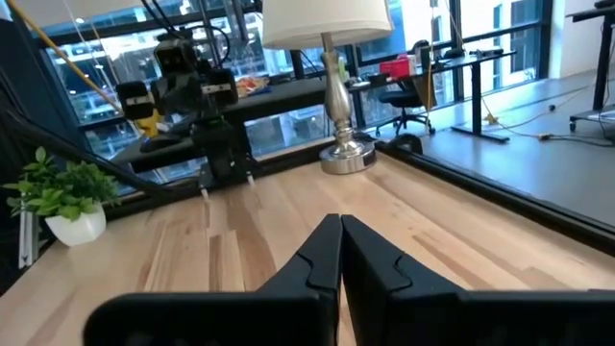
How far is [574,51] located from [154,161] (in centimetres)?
573.9

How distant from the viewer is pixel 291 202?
0.590m

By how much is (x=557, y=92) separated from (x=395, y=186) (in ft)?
15.969

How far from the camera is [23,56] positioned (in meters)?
2.407

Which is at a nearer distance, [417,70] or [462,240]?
[462,240]

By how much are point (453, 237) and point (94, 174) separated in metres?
0.641

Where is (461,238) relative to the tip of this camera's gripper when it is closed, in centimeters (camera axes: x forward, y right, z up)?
(28.4, 17.6, -6.2)

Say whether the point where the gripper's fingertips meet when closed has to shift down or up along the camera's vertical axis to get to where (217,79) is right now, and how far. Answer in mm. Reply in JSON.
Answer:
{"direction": "up", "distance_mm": 182}

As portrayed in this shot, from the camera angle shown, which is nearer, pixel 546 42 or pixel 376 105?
pixel 376 105

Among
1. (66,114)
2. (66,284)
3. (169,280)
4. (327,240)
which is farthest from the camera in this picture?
(66,114)

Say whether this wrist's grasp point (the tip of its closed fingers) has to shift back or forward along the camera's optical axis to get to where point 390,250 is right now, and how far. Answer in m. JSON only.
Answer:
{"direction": "back", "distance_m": 0.031}

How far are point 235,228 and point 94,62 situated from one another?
3.581 meters

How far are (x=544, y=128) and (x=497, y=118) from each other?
56.7 centimetres

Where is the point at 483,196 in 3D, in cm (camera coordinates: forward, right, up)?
(47.6, 26.0, -3.3)

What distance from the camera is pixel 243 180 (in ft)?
2.413

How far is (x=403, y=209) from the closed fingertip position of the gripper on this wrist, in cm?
40.3

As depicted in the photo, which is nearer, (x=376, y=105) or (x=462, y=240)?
(x=462, y=240)

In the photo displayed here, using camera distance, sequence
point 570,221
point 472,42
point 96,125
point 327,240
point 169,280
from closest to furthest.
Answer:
point 327,240, point 570,221, point 169,280, point 96,125, point 472,42

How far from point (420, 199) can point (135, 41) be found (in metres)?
3.642

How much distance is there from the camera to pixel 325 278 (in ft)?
0.208

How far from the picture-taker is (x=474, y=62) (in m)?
2.810

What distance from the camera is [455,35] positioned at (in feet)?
12.861

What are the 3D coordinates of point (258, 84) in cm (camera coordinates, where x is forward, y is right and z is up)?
(132.1, -23.6, 38.2)

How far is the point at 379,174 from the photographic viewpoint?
635 millimetres

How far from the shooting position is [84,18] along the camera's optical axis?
293.8cm

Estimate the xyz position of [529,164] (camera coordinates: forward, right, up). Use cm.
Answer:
(248.5, 172.7, 7.8)

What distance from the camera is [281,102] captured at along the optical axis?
1.052 m
